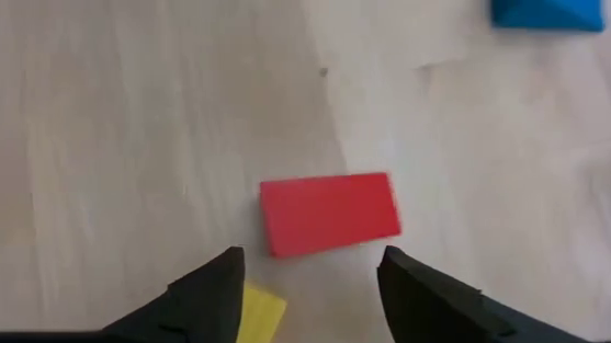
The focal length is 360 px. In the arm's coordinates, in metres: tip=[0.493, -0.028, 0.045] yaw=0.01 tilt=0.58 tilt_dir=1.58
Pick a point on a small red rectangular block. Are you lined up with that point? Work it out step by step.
Small red rectangular block: pixel (330, 214)
Where the gripper would land: (309, 265)
Offset right in the picture ≈ 0.008 m
Offset up in the picture ≈ 0.019 m
Picture right, in the arm's axes = (cos(yaw), sin(yaw)) = (cos(0.01), sin(0.01)) = (1.000, 0.010)
Picture up, in the arm's axes = (-sin(yaw), cos(yaw)) = (-0.010, 1.000)
Move = offset right * picture right + offset up * picture up = 0.008 * (1.000, 0.010) + 0.019 * (-0.010, 1.000) = (0.008, 0.019) m
New position = tip + move = (0.493, -0.028) + (0.008, 0.019) = (0.501, -0.009) m
Distance to move = sqrt(0.008^2 + 0.019^2) = 0.021 m
Lined up (within 0.02 m)? 0.021 >= 0.02, so no
